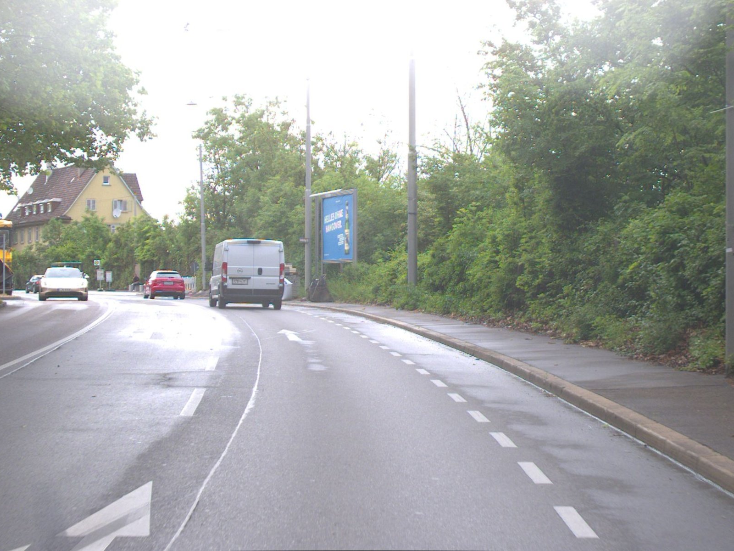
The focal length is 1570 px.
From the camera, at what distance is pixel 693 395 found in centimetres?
1563

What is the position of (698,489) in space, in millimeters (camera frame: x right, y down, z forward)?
(2165, 1388, 10291)

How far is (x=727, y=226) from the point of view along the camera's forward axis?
20.4m

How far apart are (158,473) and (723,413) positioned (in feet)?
18.7

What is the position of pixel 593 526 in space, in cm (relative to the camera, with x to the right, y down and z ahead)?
(126, 139, 876)

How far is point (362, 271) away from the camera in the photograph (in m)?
59.7

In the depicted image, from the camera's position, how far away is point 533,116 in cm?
2926

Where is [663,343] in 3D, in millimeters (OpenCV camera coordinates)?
(4011, 916, 21304)

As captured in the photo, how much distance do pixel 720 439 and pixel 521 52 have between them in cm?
1921

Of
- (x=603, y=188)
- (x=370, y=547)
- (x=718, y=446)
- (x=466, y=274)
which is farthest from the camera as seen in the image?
(x=466, y=274)

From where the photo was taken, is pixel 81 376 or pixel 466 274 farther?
pixel 466 274

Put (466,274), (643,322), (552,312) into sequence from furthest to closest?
(466,274), (552,312), (643,322)

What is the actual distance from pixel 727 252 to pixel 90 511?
12137mm

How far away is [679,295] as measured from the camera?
2089cm

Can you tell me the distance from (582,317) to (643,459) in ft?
54.0

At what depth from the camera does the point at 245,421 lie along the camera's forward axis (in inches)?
544

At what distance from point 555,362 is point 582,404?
14.2ft

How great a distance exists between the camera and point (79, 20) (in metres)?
31.3

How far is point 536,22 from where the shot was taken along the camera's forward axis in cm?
3402

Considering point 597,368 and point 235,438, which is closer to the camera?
point 235,438

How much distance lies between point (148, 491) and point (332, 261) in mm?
56237

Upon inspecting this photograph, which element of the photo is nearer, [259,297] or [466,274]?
[466,274]

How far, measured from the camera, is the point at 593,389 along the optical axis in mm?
16520
